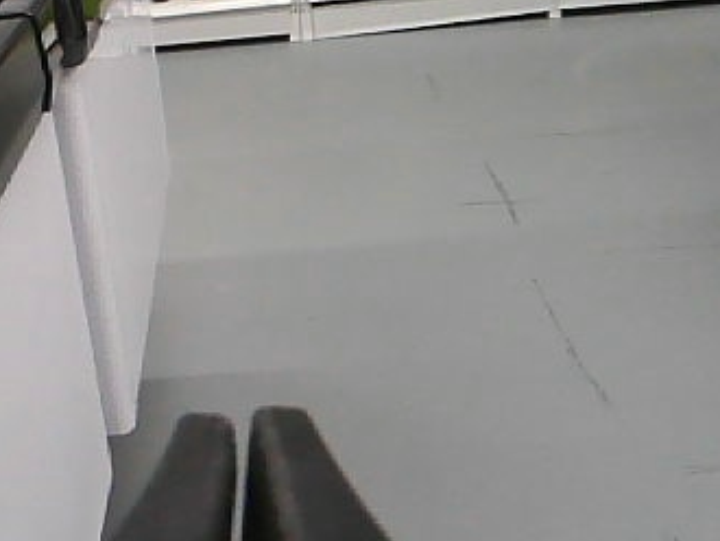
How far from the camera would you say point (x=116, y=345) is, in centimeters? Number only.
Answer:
114.7
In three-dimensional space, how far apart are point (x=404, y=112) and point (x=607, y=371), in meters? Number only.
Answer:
1.425
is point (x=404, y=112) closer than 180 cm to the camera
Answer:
No
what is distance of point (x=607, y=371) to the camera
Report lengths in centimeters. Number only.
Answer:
188.3
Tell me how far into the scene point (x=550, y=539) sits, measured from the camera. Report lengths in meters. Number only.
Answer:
1.519
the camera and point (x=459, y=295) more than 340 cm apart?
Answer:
No
